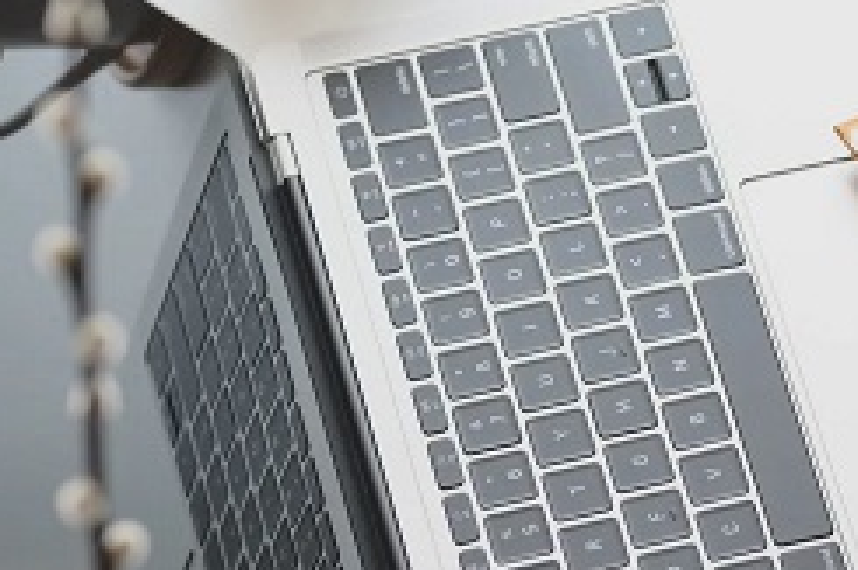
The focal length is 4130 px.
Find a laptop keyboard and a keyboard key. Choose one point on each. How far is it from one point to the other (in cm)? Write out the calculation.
Laptop keyboard: pixel (611, 431), depth ≈ 128.2 cm
Keyboard key: pixel (761, 410), depth ≈ 128.7 cm
Gap across the image ≈ 4.7 cm
Depth gap = 128.7 - 128.2 = 0.5 cm
Straight-line distance = sqrt(gap across the image^2 + depth gap^2) = sqrt(4.7^2 + 0.5^2) = 4.7 cm
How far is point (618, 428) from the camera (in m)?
1.282
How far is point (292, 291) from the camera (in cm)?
128.2
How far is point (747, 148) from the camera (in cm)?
133.9
